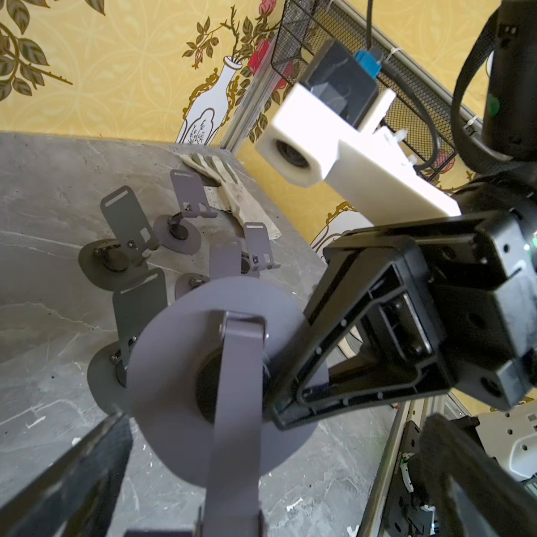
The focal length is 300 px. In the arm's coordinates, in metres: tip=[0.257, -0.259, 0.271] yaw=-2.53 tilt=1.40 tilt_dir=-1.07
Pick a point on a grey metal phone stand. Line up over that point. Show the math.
Grey metal phone stand: at (112, 260)
Spot straight below the gripper: (264, 435)
Gap right in the picture ≈ -0.098 m
Gap up in the picture ≈ 0.274 m
Picture right, in the arm's axes = (cos(yaw), sin(yaw)) = (cos(-2.53), sin(-2.53)) = (-0.819, -0.574)
Picture up, in the arm's axes = (-sin(yaw), cos(yaw)) = (0.574, -0.819)
Move = gap right × picture right + gap up × picture up = -0.098 × (-0.819, -0.574) + 0.274 × (0.574, -0.819) = (0.238, -0.168) m
New position = tip + move = (0.257, -0.259) + (0.238, -0.168) = (0.495, -0.427) m
Distance to move = √(0.238² + (-0.168)²) = 0.291 m
Lined up already (within 0.02 m)? 0.291 ≥ 0.02, so no
